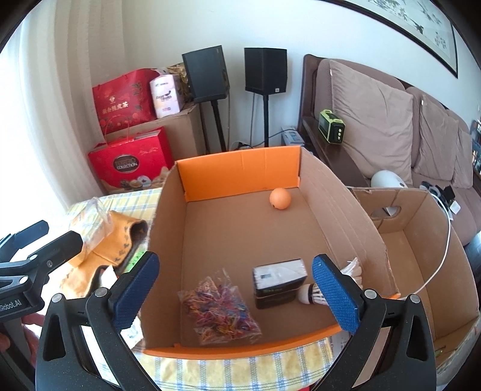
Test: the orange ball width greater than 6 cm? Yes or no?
no

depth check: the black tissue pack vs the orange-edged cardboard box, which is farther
the orange-edged cardboard box

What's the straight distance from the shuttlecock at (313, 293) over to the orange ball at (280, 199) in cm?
17.6 cm

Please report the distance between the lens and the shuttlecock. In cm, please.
18.4 cm

